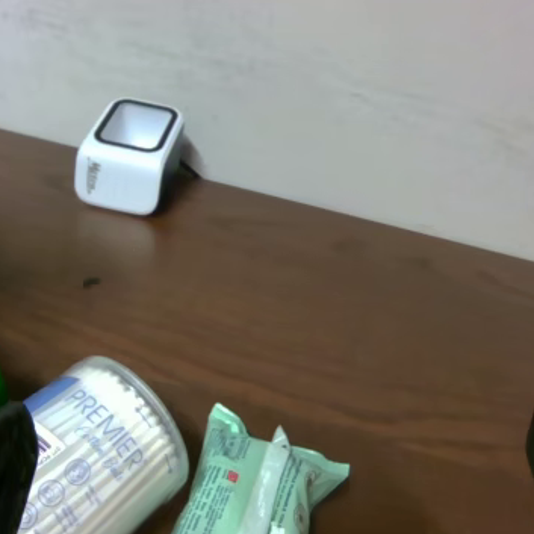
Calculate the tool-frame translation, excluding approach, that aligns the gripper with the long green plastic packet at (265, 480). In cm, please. left: 0.4cm and down: 12.4cm
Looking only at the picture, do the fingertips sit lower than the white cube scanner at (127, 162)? yes
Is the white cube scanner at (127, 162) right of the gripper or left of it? left
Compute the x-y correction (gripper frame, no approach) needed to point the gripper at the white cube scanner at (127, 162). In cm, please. left: 14.5cm and down: 3.8cm
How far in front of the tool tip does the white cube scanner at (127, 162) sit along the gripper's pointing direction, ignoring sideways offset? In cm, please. 40.6cm
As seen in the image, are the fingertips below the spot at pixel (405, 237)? yes
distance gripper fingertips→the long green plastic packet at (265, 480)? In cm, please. 16.0cm
